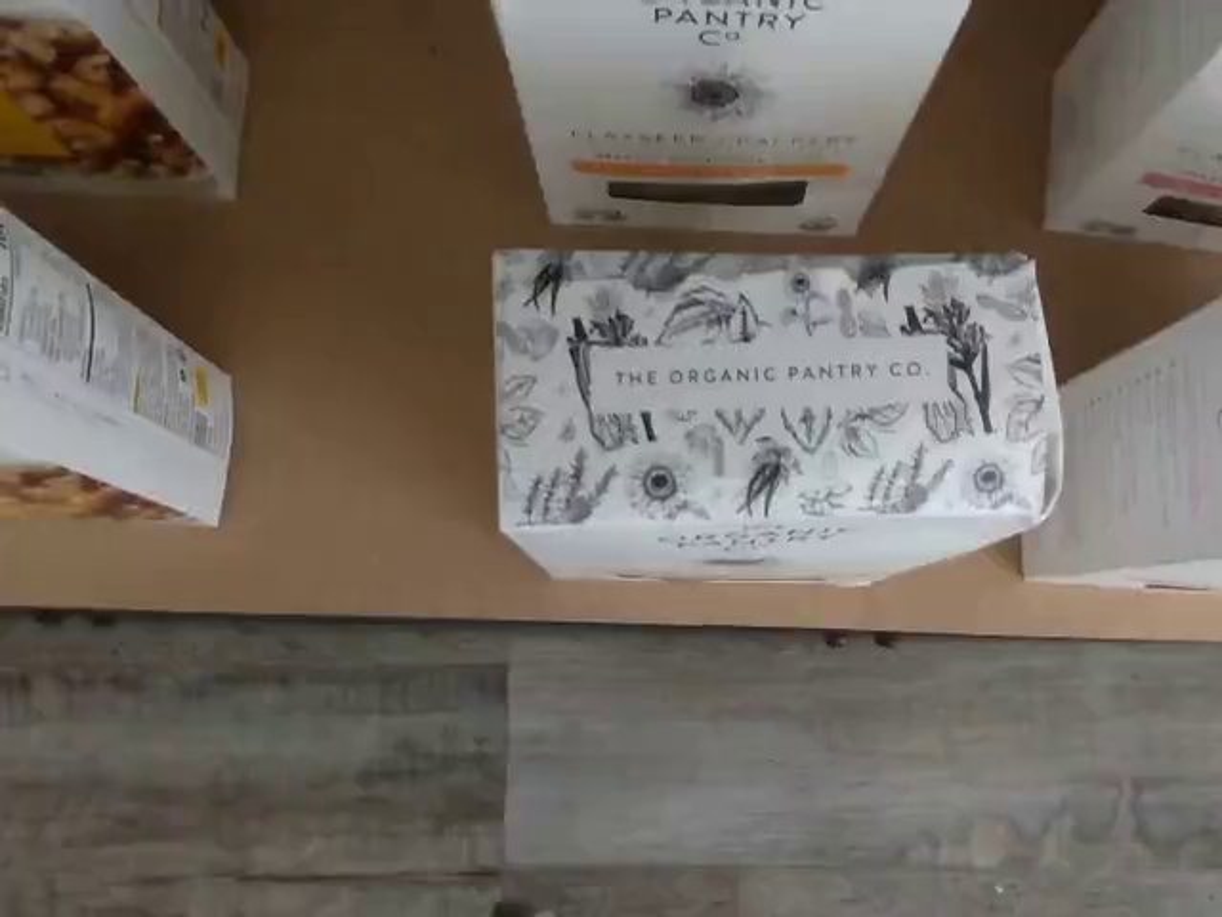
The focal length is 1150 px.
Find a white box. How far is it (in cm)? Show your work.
Position in the image: (736, 115)
Edge pixels: (526, 117), (911, 117)
Span in the image = 911 − 526 = 385 px
True span ≈ 11.6 cm
Distance from the camera = focal length × true span / span in the image = 1150 × 11.6 / 385 = 34.6 cm
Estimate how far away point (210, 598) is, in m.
0.428
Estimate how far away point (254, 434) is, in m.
0.436
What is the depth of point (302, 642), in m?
0.498
